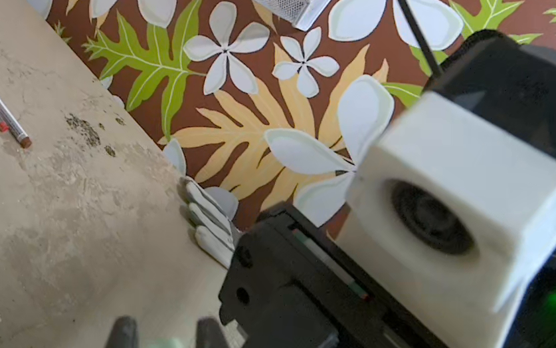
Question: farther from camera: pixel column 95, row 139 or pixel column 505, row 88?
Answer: Pixel column 95, row 139

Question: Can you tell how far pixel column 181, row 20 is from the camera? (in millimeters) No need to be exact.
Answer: 731 mm

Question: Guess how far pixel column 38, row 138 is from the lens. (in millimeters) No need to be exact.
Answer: 455 mm

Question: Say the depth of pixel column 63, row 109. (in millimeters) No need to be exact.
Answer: 536 mm

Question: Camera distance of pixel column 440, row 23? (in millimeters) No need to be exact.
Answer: 684 mm

